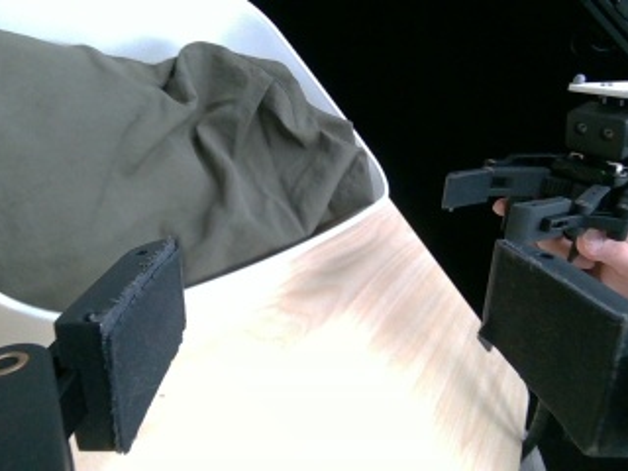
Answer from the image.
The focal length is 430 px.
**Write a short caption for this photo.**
Gripper near a cloth-filled white container

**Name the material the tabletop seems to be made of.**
Light wood or wood laminate

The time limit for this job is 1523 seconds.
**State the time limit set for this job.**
1523 seconds

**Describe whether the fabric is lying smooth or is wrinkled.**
Wrinkled and bunched

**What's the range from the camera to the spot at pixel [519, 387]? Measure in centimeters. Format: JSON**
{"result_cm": 49.5}

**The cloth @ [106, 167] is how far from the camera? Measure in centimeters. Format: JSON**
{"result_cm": 17.4}

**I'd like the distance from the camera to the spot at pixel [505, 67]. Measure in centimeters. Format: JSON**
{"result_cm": 110.8}

